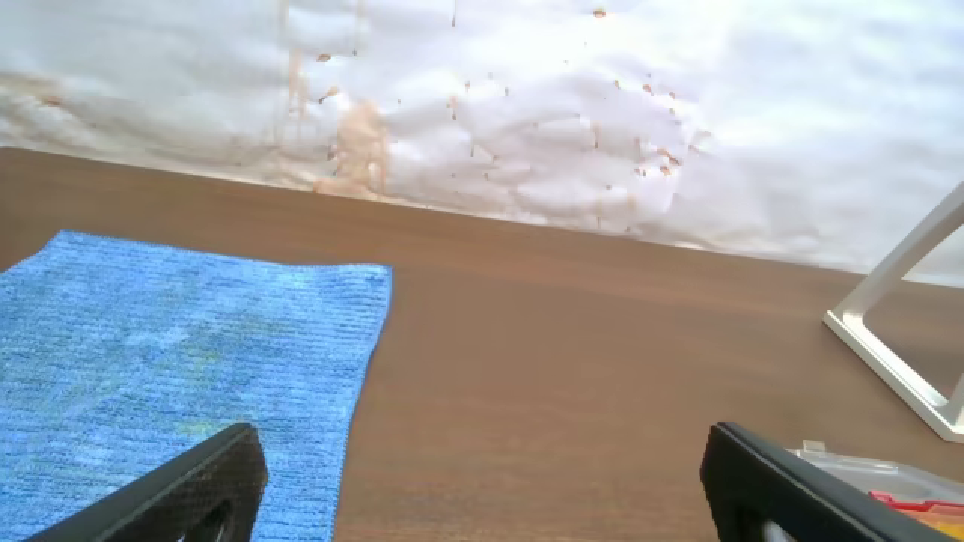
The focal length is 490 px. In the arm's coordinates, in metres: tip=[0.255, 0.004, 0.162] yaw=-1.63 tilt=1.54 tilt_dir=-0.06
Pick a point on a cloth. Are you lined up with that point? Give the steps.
Cloth: pixel (166, 375)
Spot straight below the gripper: below the picture
Error right in the picture ≈ -0.186 m
Error up in the picture ≈ 0.164 m
Picture right, in the arm's axes = (cos(yaw), sin(yaw)) = (cos(-1.63), sin(-1.63)) = (-0.059, -0.998)
Picture up, in the arm's axes = (-sin(yaw), cos(yaw)) = (0.998, -0.059)
Move = error right * picture right + error up * picture up = -0.186 * (-0.059, -0.998) + 0.164 * (0.998, -0.059) = (0.175, 0.176) m
New position = tip + move = (0.255, 0.004) + (0.175, 0.176) = (0.430, 0.180) m
Length of the move = sqrt(0.175^2 + 0.176^2) = 0.248 m
Lined up (within 0.02 m)? 0.248 >= 0.02, so no
